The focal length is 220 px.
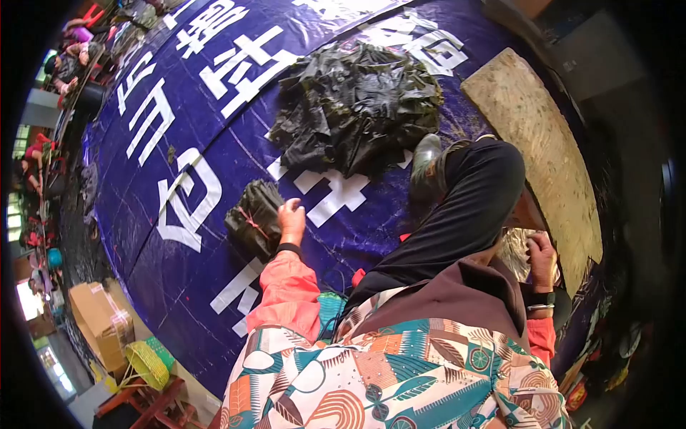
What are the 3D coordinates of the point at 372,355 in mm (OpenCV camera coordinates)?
(23, 115, 151)

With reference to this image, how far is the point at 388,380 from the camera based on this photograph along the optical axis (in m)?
0.127

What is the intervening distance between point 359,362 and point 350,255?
59.6 centimetres

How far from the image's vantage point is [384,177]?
0.729m

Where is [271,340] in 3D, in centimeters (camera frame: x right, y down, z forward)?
(-8.3, 14.2, 21.0)

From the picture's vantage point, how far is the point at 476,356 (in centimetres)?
14.5

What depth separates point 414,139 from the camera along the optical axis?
69.4 cm

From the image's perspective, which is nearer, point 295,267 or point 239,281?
point 295,267

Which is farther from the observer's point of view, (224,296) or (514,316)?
(224,296)

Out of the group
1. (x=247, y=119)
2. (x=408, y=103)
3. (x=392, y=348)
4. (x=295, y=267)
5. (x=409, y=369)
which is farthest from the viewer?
(x=247, y=119)

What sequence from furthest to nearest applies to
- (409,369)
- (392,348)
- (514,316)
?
(514,316), (392,348), (409,369)

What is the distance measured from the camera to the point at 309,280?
1.345 ft

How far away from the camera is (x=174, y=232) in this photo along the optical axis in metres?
0.752

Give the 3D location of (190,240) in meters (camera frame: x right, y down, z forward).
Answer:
(-0.646, 0.108, 0.753)

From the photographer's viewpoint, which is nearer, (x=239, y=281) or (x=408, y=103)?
(x=408, y=103)

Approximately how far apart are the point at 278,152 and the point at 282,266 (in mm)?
473

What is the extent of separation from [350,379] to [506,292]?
0.741ft

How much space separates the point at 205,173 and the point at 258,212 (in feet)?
1.101

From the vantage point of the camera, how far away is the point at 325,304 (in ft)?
2.177

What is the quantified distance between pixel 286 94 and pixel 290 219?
516 mm

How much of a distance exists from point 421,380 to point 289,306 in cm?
22.9

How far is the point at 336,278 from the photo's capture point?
0.743 m

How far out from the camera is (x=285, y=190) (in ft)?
2.431
